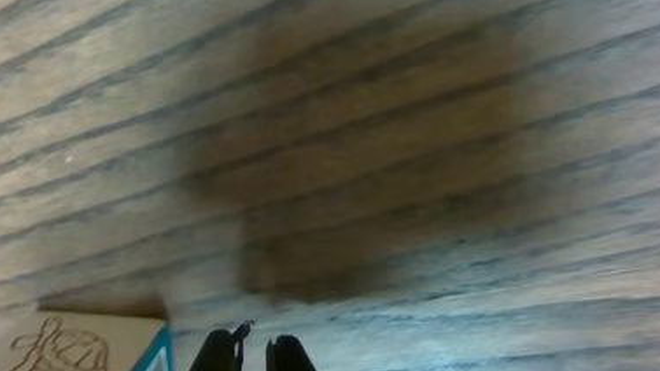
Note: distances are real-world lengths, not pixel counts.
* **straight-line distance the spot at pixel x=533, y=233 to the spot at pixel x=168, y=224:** 6.6 cm
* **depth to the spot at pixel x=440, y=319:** 10.8 cm
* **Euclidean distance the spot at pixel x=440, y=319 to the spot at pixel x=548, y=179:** 3.2 cm
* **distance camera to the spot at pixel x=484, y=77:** 9.5 cm
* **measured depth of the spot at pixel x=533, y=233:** 10.2 cm
